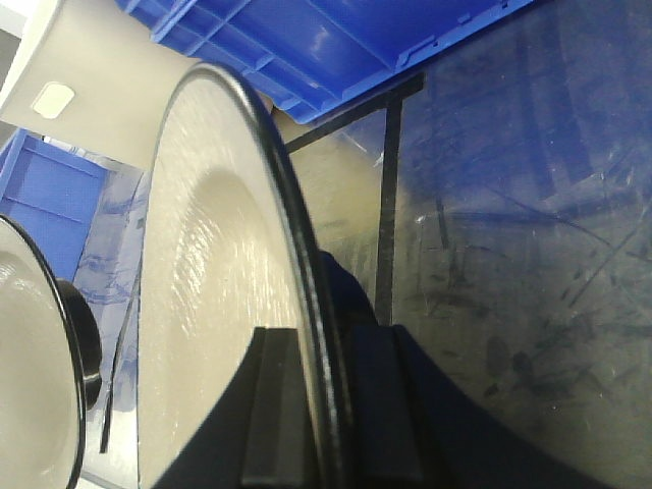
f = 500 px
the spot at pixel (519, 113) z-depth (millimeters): 321
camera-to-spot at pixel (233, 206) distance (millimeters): 182
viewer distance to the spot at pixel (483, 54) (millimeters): 362
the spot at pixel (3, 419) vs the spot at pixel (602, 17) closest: spot at pixel (602, 17)
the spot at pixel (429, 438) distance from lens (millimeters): 75
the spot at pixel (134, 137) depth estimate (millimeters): 608
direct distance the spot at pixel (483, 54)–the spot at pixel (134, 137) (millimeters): 422
